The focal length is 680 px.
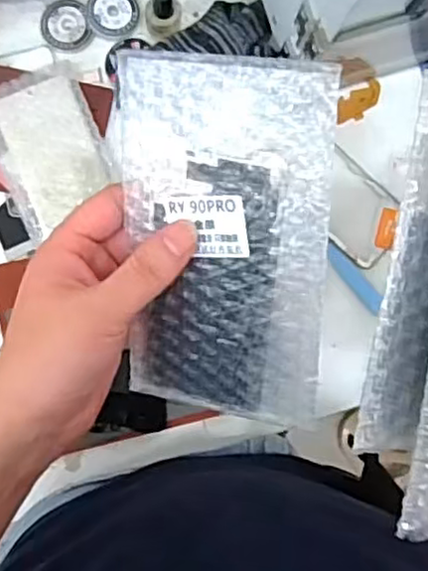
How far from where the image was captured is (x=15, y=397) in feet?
1.008

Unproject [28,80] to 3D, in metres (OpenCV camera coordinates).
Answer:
(-0.164, -0.180, 0.577)

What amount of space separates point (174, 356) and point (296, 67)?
16.1 centimetres

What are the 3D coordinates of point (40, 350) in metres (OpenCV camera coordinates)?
(-0.078, 0.028, 0.308)

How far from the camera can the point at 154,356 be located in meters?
0.365

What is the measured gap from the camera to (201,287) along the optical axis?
13.02 inches

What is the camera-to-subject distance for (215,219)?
1.028 ft

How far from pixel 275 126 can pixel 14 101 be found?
0.361 m

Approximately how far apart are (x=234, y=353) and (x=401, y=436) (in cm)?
8.6

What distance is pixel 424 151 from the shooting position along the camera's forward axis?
0.966 ft

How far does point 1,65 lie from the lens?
1.942ft

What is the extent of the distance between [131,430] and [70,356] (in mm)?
303

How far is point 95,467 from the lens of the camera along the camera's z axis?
59.7cm

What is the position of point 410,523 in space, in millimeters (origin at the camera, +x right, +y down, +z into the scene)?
(88, 106, 323)

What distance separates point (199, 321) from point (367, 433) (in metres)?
0.094

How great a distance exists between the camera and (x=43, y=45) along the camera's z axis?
0.591 meters

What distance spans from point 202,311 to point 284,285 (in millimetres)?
46

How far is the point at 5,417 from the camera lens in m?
0.306
